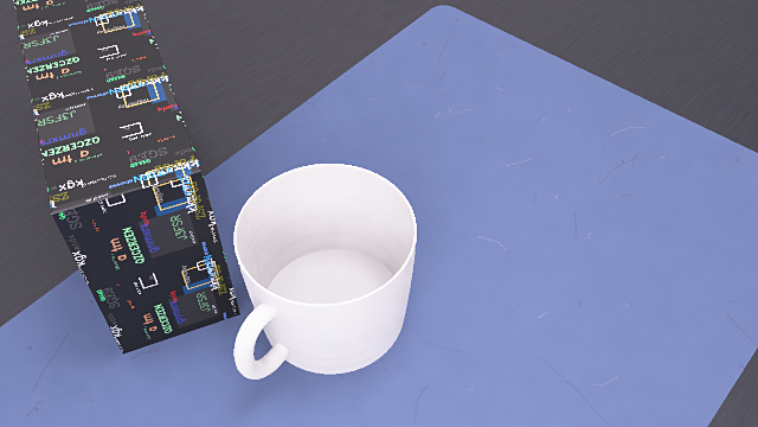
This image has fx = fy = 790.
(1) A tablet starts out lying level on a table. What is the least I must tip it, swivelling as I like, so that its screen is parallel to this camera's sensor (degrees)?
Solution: 40
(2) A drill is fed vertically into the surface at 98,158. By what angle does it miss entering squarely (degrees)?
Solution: 0
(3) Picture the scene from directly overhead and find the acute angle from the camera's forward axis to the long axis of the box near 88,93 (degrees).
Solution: 21
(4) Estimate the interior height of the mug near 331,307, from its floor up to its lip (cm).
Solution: 7
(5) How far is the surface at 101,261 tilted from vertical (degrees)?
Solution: 0
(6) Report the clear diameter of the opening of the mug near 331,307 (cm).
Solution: 10
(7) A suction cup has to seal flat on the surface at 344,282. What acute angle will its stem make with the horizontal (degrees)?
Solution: 90
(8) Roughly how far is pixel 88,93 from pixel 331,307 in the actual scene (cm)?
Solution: 17
